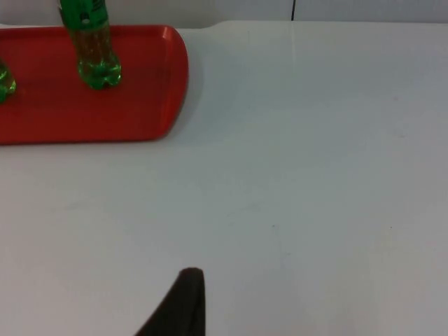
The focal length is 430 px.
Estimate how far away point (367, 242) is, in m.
0.450
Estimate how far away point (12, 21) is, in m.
0.757
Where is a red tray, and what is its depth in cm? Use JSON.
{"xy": [53, 108], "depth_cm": 58.7}
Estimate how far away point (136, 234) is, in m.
0.459
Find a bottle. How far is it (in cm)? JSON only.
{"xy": [85, 17], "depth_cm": 52.6}
